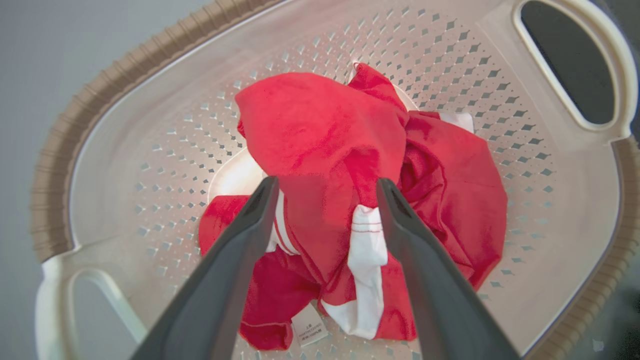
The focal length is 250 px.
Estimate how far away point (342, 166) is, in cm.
14.7
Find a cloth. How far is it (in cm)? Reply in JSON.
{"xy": [334, 134], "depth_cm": 14.5}
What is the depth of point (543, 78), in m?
0.162
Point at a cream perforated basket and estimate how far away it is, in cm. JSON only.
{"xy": [112, 214], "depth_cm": 12.1}
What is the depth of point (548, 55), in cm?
14.9
